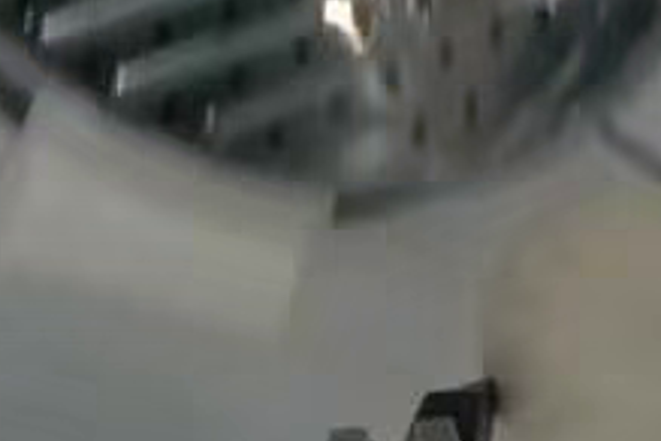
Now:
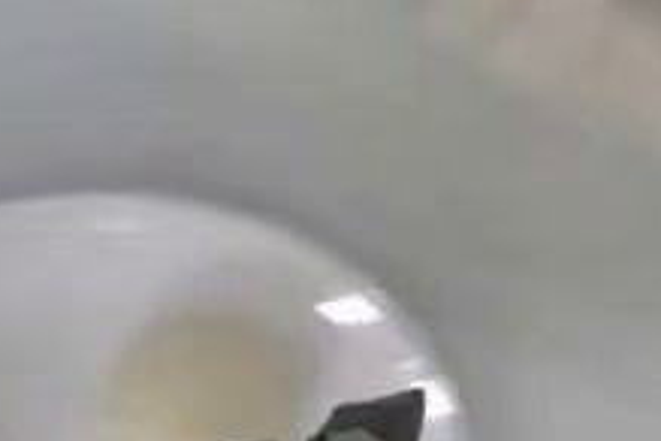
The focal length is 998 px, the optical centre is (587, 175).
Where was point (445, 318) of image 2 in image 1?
out of view
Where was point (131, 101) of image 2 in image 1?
out of view
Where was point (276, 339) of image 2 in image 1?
out of view
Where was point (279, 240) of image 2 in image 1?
out of view
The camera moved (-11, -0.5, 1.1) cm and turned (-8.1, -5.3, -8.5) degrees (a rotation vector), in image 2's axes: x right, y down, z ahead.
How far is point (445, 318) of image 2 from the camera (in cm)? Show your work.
In image 1: out of view, so can't triangulate
Depth by eye: about 45.9 cm
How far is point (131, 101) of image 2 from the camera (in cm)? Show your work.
In image 1: out of view, so can't triangulate
Depth by eye: about 39.7 cm
